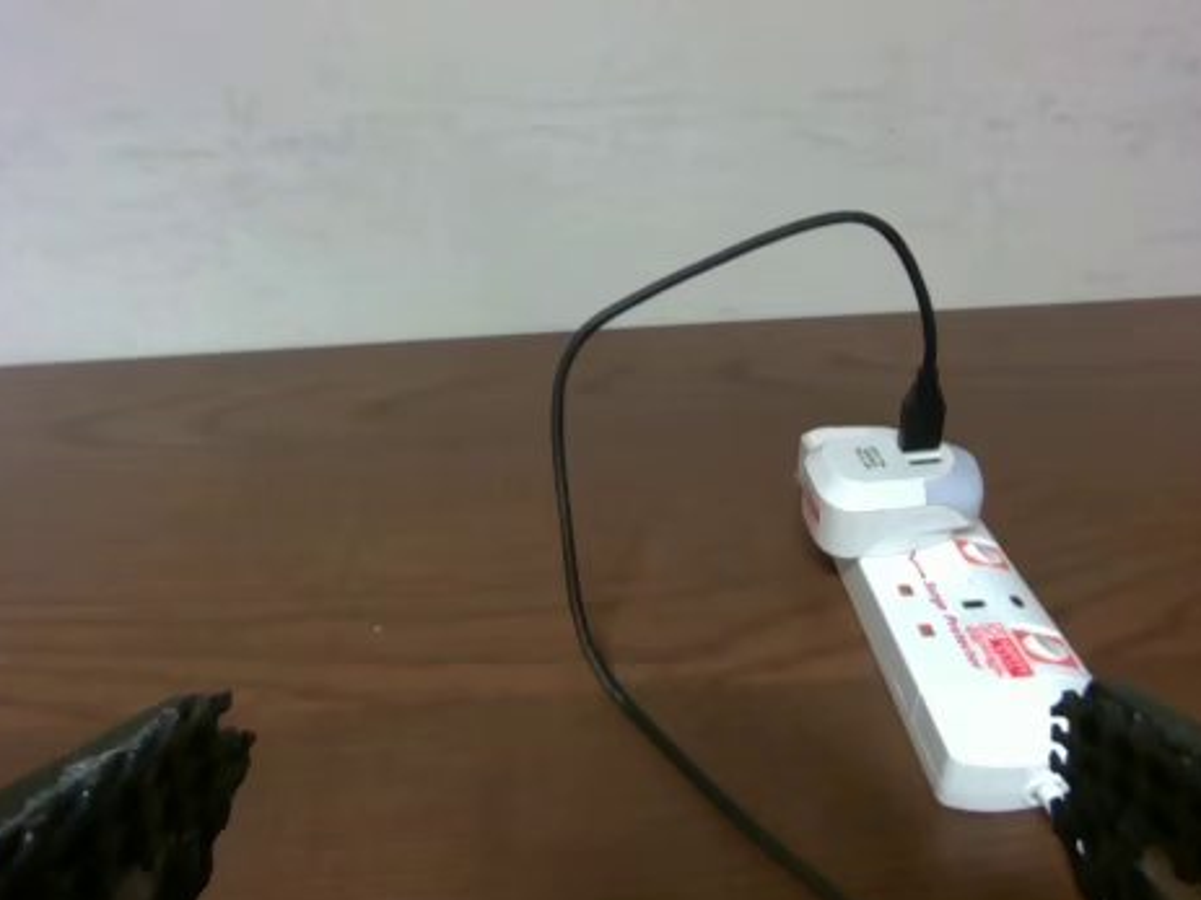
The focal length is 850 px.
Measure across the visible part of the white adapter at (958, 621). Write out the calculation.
Real size: about 15.5 cm
Edge pixels: (867, 429), (1043, 799)
Apparent size = sqrt((1043 - 867)^2 + (799 - 429)^2) = 410 px
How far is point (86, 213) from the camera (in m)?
0.55
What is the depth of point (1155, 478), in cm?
42.2
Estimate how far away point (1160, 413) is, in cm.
47.2
